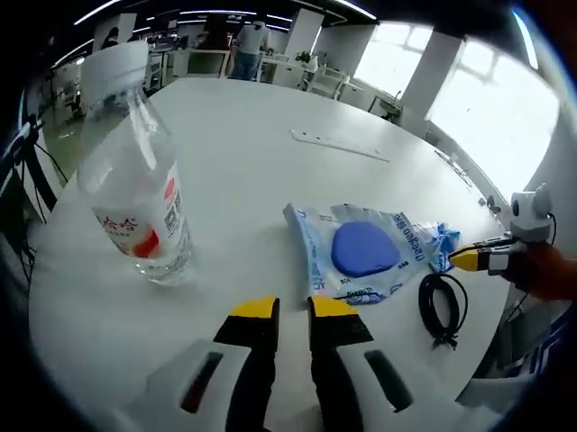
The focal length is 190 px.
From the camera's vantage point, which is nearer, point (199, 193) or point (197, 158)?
point (199, 193)

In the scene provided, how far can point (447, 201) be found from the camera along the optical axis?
47.8 cm

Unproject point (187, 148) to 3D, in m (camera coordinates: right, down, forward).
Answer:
(-0.179, -0.109, 0.267)

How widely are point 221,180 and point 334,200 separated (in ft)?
0.548

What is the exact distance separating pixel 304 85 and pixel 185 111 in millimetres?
2884

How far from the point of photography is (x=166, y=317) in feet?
0.385

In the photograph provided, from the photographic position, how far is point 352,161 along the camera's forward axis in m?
0.395

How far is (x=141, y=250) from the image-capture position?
8.1 cm

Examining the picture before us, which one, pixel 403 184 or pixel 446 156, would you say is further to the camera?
pixel 446 156

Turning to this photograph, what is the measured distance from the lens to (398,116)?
2.318m

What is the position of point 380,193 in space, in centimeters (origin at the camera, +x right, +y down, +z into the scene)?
(16.8, -4.0, 34.1)

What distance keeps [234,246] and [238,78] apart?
2691 millimetres

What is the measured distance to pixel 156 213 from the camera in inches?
2.98

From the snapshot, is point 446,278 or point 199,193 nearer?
point 199,193

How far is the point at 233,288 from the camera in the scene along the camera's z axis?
0.516 feet

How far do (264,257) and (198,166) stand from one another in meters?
0.168

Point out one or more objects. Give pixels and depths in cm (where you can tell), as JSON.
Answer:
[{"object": "white round table", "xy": [242, 135], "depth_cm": 33.7}, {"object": "clear water bottle", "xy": [135, 198]}, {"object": "black coiled cable", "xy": [441, 305]}]

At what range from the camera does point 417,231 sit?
0.842ft
